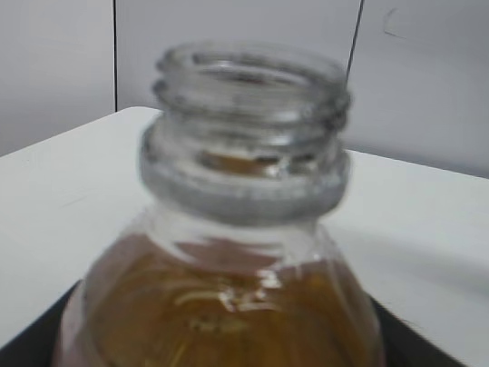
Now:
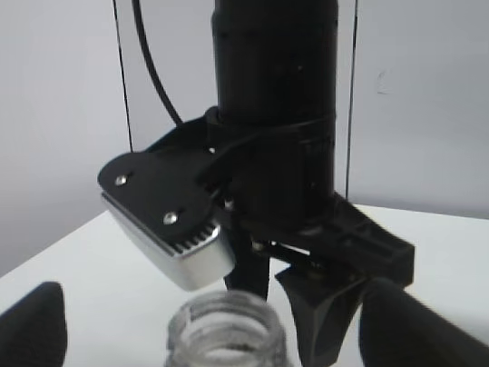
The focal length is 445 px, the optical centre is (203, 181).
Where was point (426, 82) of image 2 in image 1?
[438, 24]
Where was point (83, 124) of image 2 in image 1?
[68, 42]
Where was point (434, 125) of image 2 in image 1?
[438, 72]
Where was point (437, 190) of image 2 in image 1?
[432, 141]
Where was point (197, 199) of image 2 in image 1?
moved
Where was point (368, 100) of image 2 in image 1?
[374, 40]
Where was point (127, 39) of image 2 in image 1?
out of view
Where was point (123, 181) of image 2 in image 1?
moved
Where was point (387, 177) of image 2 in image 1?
[383, 125]
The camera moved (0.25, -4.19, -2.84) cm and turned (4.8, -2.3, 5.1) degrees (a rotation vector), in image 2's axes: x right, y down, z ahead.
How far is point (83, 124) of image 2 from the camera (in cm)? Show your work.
In image 1: (68, 42)
Lens distortion: small
Corrected for the turn = (68, 42) rotated by (-4.8, 2.3, -5.1) degrees = (80, 95)
Shift in y = 95 - 124 = -29 px
Pixels from centre = 95 - 181 = -86 px
Depth = (focal length · move down - pixels from centre · move ahead) / shift = (445 · (-4.19) - (-86) · (-2.84)) / (-29) = (-1864.55 - 244.24) / (-29) = -2108.79 / (-29) = 72.7 cm
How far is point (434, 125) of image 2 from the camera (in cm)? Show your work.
In image 1: (438, 72)
Lens distortion: small
Corrected for the turn = (438, 72) rotated by (-4.8, 2.3, -5.1) degrees = (447, 88)
Shift in y = 88 - 125 = -37 px
Pixels from centre = 88 - 181 = -93 px
Depth = (focal length · move down - pixels from centre · move ahead) / shift = (445 · (-4.19) - (-93) · (-2.84)) / (-37) = (-1864.55 - 264.12) / (-37) = -2128.67 / (-37) = 57.5 cm
